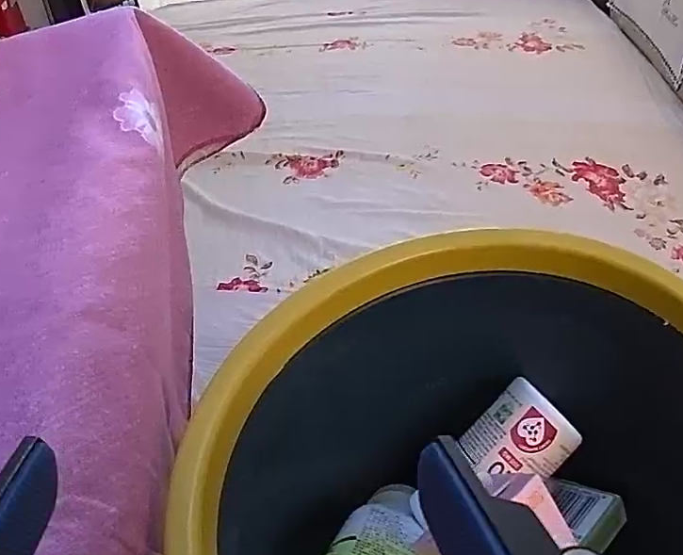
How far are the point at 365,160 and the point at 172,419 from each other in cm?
99.9

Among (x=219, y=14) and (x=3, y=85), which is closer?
(x=3, y=85)

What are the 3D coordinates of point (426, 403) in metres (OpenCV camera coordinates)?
(0.043, 0.061, 0.278)

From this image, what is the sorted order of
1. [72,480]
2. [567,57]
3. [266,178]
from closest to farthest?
[72,480] → [266,178] → [567,57]

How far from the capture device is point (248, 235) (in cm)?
100.4

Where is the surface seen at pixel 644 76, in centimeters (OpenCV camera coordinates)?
(88.0, -55.8, 141.0)

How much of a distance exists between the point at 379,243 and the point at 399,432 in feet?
2.28

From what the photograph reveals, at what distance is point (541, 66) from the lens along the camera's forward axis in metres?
1.46

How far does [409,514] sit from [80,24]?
348 millimetres

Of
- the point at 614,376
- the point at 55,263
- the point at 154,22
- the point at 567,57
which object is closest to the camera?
the point at 55,263

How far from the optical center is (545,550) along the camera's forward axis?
80 mm

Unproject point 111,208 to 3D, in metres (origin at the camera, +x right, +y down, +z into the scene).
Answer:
(-0.090, -0.028, 0.214)

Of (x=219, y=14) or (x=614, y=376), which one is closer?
(x=614, y=376)

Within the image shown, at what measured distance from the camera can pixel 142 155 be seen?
0.25 m

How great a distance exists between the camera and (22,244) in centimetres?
19.8

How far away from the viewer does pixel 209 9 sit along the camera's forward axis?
81.80 inches

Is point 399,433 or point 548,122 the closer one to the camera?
point 399,433

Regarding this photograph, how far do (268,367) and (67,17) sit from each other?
2.38 metres

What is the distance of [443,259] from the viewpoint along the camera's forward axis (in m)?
0.25

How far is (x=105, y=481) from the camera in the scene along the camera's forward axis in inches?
5.67

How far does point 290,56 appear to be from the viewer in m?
1.60

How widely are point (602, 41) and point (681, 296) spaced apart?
5.608ft

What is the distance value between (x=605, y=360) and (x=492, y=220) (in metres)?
0.77
